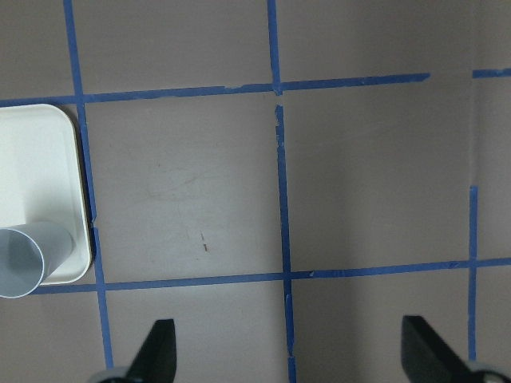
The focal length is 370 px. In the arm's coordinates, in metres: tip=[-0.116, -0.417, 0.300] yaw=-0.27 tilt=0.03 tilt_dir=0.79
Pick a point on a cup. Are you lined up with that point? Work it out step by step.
Cup: at (24, 250)
Where the gripper would land: (265, 217)
Gap right in the image ≈ -0.297 m
Gap up in the image ≈ -0.032 m
Image right, in the arm's axes = (cos(yaw), sin(yaw)) = (cos(-0.27), sin(-0.27)) = (0.964, -0.267)
Image up, in the arm's axes = (-sin(yaw), cos(yaw)) = (0.267, 0.964)
Move = gap right · image right + gap up · image up = -0.297 · (0.964, -0.267) + (-0.032) · (0.267, 0.964) = (-0.295, 0.048) m
Goal = tip + move = (-0.116, -0.417) + (-0.295, 0.048) = (-0.411, -0.369) m
Distance to move = √((-0.295)² + 0.048²) = 0.299 m
Lined up (within 0.02 m)? 0.299 ≥ 0.02, so no
